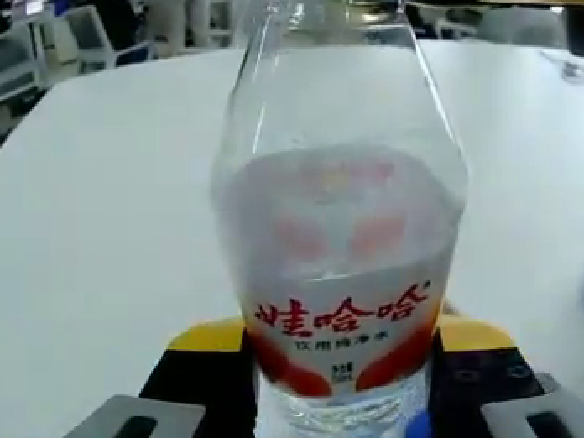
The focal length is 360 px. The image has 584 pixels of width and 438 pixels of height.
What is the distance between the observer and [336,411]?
0.101 metres

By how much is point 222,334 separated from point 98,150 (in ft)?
1.503

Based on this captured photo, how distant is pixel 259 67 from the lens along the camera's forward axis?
67 mm

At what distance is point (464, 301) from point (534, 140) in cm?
37.2

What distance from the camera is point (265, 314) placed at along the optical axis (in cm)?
8.2

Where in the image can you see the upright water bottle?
[338,242]

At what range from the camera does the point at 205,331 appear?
4.01 inches

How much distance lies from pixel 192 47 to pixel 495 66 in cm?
226.5

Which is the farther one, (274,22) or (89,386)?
(89,386)

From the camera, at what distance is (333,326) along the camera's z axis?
0.078m

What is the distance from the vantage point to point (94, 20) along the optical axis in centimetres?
165.7

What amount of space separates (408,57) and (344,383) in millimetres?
82

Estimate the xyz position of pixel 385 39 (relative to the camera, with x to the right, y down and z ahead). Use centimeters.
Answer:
(1.8, -3.5, 6.1)

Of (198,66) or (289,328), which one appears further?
(198,66)

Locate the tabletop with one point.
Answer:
(76,259)

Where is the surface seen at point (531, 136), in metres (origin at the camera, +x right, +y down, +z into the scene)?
(0.379, -0.121, 0.464)

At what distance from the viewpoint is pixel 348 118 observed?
2.49 inches

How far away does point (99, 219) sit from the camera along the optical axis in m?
0.338

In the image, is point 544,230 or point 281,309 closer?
point 281,309
